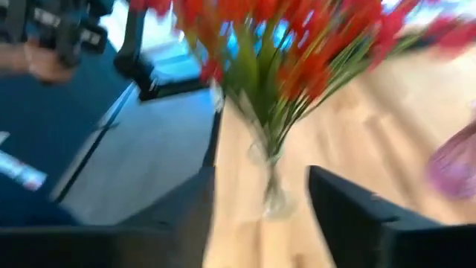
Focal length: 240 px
Q: lateral offset of the pink vase from the end effector's fingertips.
(A) left by 283 millimeters (B) right by 283 millimeters
(B)

Along the gripper's forward direction, how far do the fingertips have left to the pink vase?
(A) 93 millimeters (B) 204 millimeters (C) 42 millimeters (D) 19 millimeters
(B)

